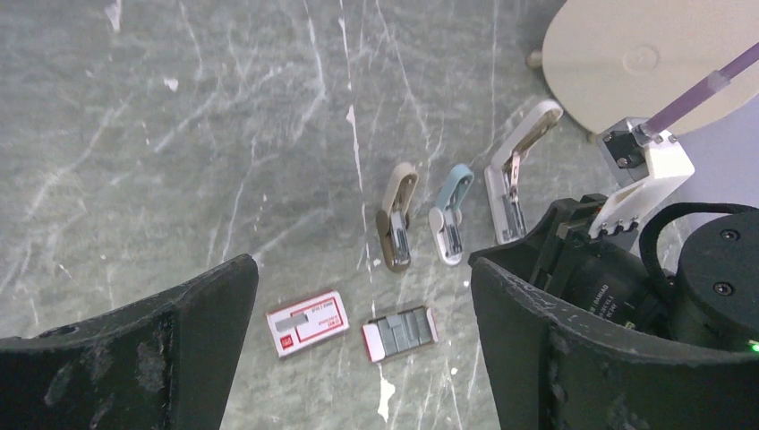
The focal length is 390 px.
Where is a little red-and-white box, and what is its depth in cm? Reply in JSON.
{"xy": [311, 320], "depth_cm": 34.5}
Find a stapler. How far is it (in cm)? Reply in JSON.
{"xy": [501, 170], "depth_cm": 46.5}
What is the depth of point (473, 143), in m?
0.495
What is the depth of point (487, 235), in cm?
47.0
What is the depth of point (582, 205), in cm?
25.7
